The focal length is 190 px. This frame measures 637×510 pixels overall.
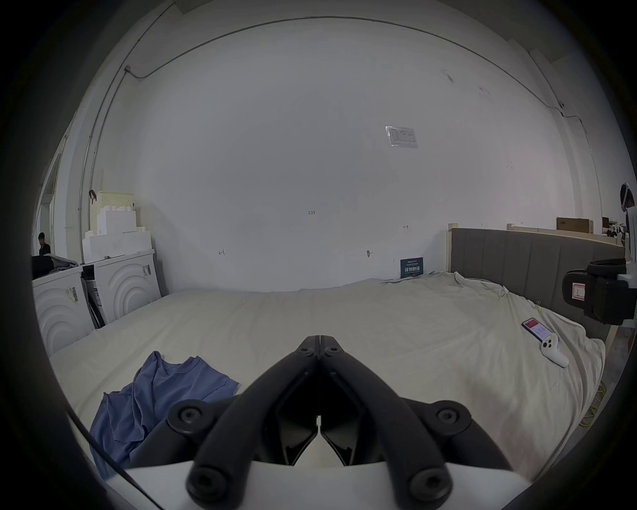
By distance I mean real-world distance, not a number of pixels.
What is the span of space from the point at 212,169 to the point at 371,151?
43.13 inches

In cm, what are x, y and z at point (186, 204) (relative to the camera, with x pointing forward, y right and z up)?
(113.8, -98.2, 37.7)

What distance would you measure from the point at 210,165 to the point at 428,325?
1544 millimetres

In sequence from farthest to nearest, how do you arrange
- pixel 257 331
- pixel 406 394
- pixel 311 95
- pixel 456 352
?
1. pixel 311 95
2. pixel 257 331
3. pixel 456 352
4. pixel 406 394

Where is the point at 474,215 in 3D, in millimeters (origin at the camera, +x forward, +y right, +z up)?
(1115, 1213, 314)

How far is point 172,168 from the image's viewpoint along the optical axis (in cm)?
109.3

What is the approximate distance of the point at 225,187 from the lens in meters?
1.120

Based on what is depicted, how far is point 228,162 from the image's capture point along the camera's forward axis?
3.591 ft

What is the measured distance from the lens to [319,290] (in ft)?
3.481

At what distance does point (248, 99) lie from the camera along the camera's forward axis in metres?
1.012

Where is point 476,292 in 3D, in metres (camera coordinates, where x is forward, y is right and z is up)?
(0.664, 0.734, -0.170)

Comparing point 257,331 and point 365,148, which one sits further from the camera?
point 365,148

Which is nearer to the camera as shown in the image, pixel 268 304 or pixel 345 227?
pixel 268 304

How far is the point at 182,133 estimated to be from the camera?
104.8 cm

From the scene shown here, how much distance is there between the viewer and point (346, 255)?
3.845 feet

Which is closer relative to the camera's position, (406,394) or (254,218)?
(406,394)

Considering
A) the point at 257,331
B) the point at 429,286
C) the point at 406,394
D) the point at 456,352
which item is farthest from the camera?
the point at 429,286

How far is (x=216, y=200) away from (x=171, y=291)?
2.831ft

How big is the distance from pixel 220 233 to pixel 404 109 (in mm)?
1599

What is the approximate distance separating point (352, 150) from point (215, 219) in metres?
1.024

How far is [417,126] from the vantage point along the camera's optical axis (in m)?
1.034

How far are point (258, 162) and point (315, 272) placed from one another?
0.813 metres

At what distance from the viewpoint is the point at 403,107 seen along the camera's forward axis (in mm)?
1010
